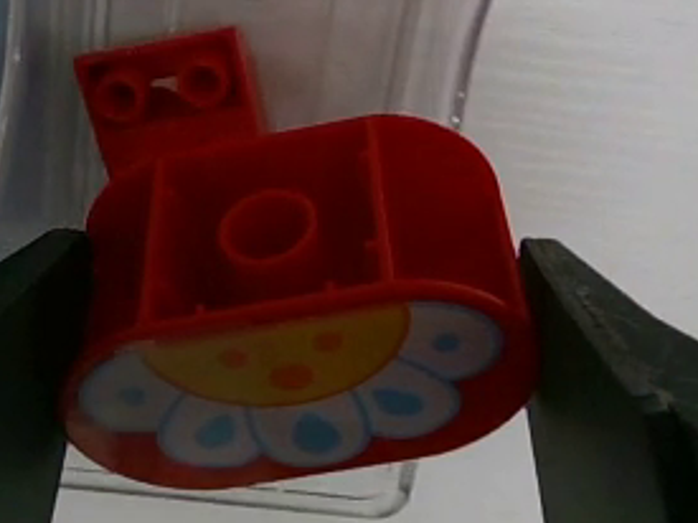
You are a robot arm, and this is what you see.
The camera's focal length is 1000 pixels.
[request] how much deeper in the frame is the spot at column 506, row 463 than the spot at column 140, row 67
Roughly is fine. Don't use digits.
[reply] eight centimetres
[request] Which one is farther, camera-wise: the spot at column 145, row 64 or the spot at column 102, row 311?
[reply] the spot at column 145, row 64
[request] Give the depth of the spot at column 224, row 8 relative to the camera. Roughly is fine. Don't use digits.
[reply] twenty centimetres
